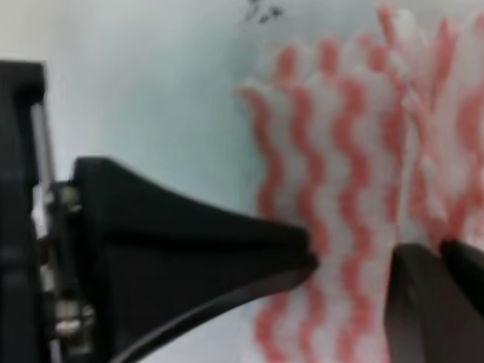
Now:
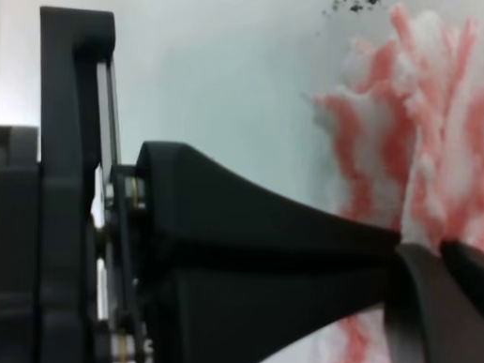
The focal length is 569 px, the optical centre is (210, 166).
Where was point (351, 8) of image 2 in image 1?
[260, 20]
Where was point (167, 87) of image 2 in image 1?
[113, 90]
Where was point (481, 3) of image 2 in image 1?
[359, 13]
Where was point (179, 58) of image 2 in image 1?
[122, 64]
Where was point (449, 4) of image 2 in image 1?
[335, 14]
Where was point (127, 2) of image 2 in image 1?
[77, 17]
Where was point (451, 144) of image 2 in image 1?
[324, 124]
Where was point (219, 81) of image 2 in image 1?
[156, 83]
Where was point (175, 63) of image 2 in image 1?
[119, 69]
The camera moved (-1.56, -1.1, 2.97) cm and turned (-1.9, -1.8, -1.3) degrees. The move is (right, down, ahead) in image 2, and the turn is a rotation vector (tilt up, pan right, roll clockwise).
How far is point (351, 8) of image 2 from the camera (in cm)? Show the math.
In image 1: (260, 20)
Lens distortion: small
Corrected for the turn = (260, 20) rotated by (1.9, 1.8, 1.3) degrees = (282, 1)
Parallax in x = 282 − 351 = -69 px
Pixels from centre = 282 − 210 = 72 px
Depth = (focal length × move right − pixels from centre × move ahead) / parallax = (569 × (-1.56) − 72 × 2.97) / (-69) = (-887.64 − 213.84) / (-69) = -1101.48 / (-69) = 16.0 cm
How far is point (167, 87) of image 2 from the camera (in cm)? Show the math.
In image 1: (113, 90)
Lens distortion: small
Corrected for the turn = (113, 90) rotated by (1.9, 1.8, 1.3) degrees = (133, 69)
Parallax in x = 133 − 167 = -34 px
Pixels from centre = 133 − 210 = -77 px
Depth = (focal length × move right − pixels from centre × move ahead) / parallax = (569 × (-1.56) − (-77) × 2.97) / (-34) = (-887.64 − (-228.69)) / (-34) = -658.95 / (-34) = 19.4 cm
